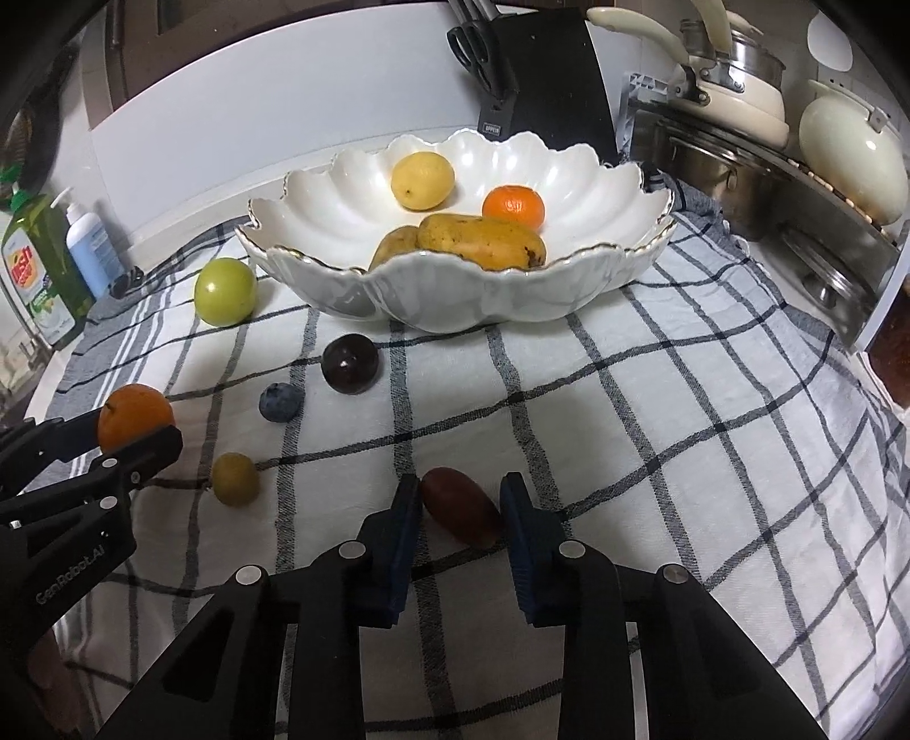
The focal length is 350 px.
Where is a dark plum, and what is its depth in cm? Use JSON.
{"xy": [348, 363], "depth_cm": 15.7}
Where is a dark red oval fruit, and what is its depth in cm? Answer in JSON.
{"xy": [462, 504], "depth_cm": 11.4}
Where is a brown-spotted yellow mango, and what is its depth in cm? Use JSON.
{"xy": [484, 241], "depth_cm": 17.8}
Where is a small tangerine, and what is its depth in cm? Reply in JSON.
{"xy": [513, 205], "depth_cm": 22.2}
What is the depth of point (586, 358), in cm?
17.7
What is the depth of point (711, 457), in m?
0.135
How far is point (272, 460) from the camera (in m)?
0.144
